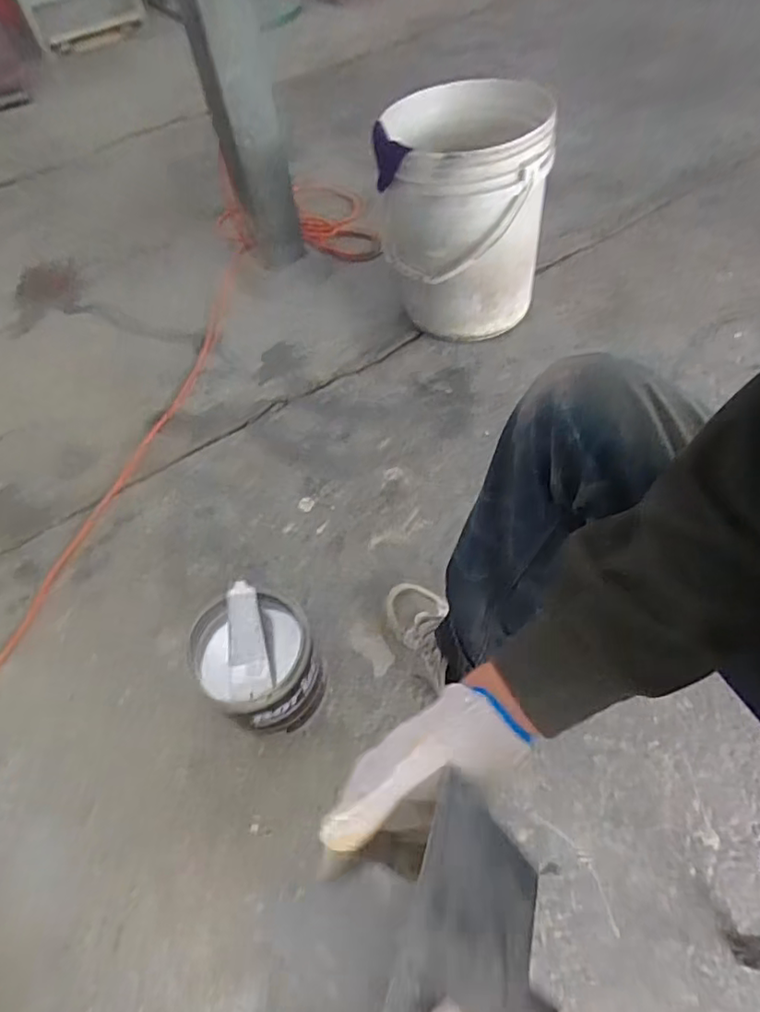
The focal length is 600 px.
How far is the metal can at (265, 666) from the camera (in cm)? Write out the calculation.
Edges: (249, 583), (249, 730)
Actual size ≈ 19.2 cm
Size in pixels = 730 − 583 = 147 px
Depth = focal length × actual size / size in pixels = 600 × 19.2 / 147 = 78.4 cm
